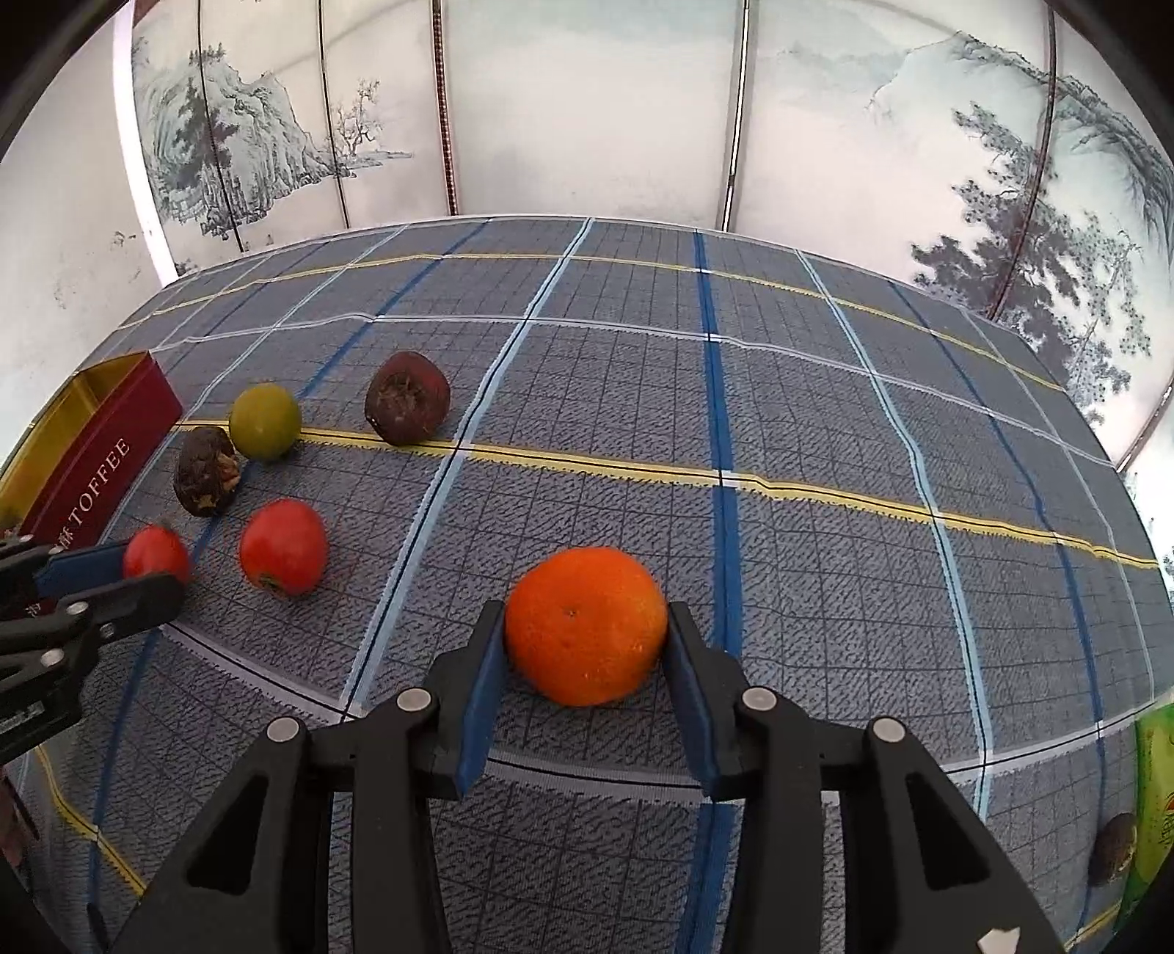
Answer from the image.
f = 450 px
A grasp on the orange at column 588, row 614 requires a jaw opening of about 0.039 m.
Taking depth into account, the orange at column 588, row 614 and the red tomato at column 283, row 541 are 0.096 m apart.
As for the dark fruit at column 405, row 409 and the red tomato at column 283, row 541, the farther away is the dark fruit.
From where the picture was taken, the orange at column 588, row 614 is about 0.099 m away.
